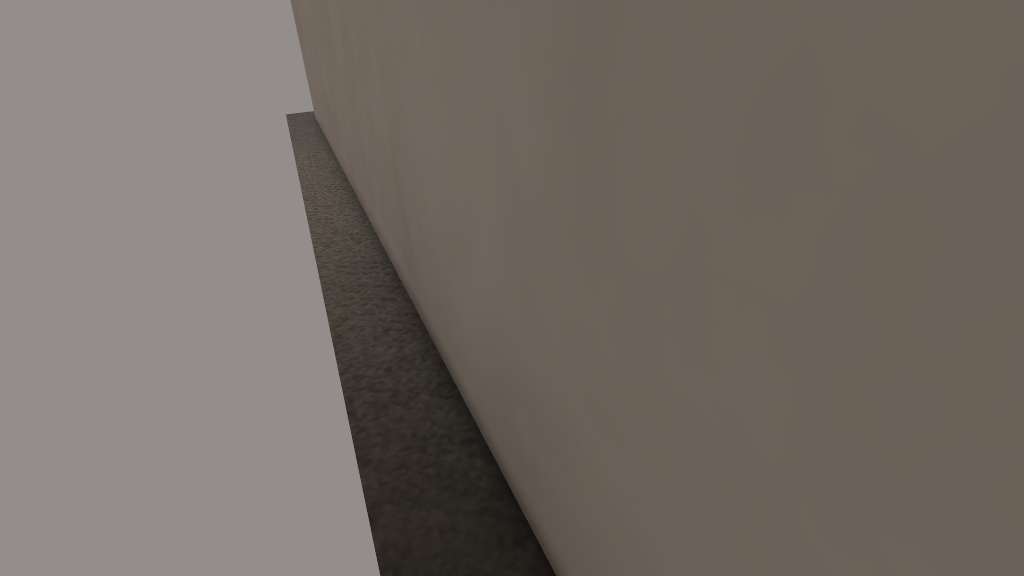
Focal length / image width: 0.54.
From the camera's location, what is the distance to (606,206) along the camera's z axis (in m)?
0.279

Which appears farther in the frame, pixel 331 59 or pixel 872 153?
pixel 331 59

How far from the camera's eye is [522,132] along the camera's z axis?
0.359 m

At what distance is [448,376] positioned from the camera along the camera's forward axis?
0.810m

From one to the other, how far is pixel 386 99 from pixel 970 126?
0.783 metres

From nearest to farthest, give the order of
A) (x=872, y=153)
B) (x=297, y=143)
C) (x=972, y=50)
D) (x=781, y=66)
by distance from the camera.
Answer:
(x=972, y=50) → (x=872, y=153) → (x=781, y=66) → (x=297, y=143)

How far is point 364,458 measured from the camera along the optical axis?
67.0cm

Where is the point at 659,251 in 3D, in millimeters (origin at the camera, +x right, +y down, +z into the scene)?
(64, -16, 244)

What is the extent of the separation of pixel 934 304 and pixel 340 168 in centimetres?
203.7

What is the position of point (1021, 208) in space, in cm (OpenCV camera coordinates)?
(10.5, -1.6, 11.6)

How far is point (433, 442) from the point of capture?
68.7cm

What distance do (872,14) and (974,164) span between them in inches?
1.72

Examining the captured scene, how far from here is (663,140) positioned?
224mm

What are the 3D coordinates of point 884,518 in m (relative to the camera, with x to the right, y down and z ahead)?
(0.109, 0.067, 0.165)

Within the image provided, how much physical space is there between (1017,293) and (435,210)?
58.5 centimetres

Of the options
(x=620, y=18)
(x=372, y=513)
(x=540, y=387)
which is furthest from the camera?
(x=372, y=513)

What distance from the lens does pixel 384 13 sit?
69.0 centimetres

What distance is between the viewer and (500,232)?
17.63 inches

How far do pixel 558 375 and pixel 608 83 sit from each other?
0.210 metres

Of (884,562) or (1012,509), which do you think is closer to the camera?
(1012,509)

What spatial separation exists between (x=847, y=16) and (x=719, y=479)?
0.178 m

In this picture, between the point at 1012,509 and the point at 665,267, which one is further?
the point at 665,267

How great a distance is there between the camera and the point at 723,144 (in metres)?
0.193
